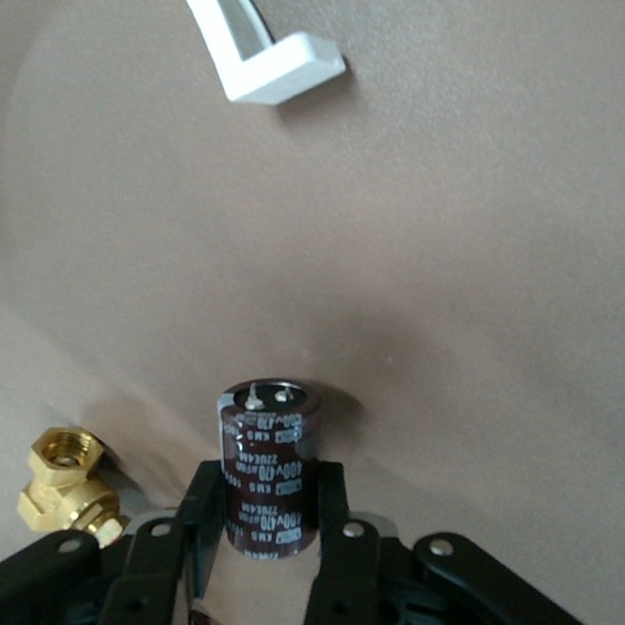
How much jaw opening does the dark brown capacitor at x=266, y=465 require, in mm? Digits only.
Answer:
27
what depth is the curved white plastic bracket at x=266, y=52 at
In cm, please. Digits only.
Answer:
12.4
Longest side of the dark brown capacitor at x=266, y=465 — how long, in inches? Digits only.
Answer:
2.0
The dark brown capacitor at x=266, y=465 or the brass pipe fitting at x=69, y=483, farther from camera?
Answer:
brass pipe fitting
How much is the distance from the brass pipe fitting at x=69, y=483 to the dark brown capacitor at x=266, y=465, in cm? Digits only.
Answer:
9.8
